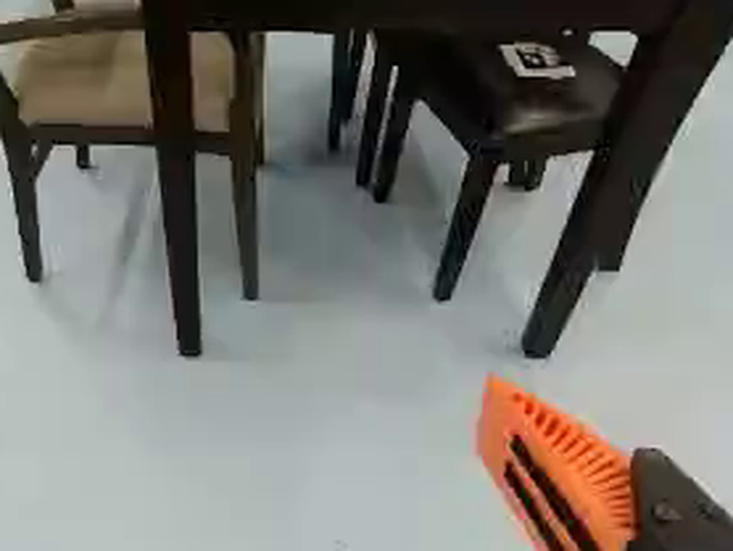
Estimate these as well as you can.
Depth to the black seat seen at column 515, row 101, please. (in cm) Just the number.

117.4

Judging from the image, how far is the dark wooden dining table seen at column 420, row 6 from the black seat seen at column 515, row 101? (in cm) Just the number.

41.9

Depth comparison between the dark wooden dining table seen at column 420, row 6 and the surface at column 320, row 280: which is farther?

surface at column 320, row 280

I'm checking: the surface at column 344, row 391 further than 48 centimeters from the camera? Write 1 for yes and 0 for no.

1

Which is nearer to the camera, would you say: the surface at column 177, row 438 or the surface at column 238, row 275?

surface at column 177, row 438

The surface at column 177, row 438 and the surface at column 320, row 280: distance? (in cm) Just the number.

46.7

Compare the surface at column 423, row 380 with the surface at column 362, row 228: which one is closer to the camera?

surface at column 423, row 380

